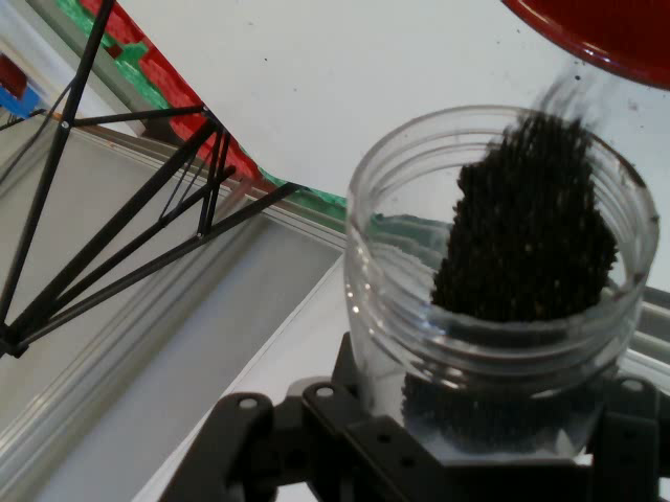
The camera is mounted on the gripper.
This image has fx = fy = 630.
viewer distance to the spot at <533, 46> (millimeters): 322
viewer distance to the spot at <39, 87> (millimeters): 1740
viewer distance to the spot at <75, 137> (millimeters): 2290
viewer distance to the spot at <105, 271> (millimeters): 972
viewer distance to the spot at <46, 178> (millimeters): 889
